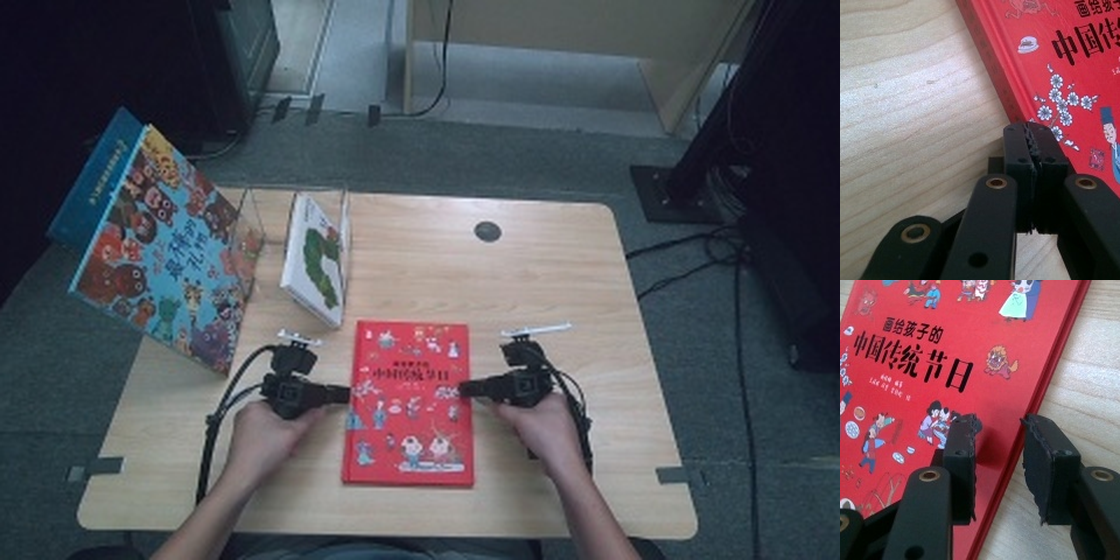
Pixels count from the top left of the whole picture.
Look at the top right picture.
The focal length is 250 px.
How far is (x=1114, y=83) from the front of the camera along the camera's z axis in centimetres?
12.6

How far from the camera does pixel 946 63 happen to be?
105 mm

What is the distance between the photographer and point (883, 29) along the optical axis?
0.097 metres

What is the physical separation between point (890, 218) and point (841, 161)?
24mm

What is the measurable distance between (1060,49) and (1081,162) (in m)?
0.051

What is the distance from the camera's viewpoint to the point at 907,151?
0.306 feet

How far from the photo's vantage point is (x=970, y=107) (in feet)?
0.348

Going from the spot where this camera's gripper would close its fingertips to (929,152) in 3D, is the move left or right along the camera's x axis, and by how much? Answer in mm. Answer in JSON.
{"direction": "left", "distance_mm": 37}

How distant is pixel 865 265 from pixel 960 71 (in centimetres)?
7.8

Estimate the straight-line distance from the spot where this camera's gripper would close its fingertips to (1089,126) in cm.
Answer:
3.2

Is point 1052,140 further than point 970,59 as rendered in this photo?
No

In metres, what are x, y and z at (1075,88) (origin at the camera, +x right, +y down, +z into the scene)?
(0.043, -0.023, 0.111)

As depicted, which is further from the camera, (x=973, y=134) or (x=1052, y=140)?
(x=973, y=134)

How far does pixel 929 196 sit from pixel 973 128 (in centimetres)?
3.2

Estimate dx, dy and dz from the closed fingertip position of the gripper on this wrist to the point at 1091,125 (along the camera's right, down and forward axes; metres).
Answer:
(0.032, -0.009, 0.001)

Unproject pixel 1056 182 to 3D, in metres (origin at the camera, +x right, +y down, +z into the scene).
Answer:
(0.022, 0.012, 0.072)

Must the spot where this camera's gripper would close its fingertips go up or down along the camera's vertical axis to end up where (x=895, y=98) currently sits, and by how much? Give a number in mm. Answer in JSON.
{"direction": "up", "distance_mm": 17}

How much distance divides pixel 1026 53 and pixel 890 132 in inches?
2.40

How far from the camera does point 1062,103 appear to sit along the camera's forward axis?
106 millimetres

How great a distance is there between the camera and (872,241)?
84 mm

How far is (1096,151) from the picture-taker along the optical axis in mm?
110

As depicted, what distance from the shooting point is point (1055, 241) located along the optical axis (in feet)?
0.365

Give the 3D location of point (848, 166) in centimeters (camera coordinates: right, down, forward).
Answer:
(-4.2, 0.8, 8.5)

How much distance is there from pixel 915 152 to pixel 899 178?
0.035ft
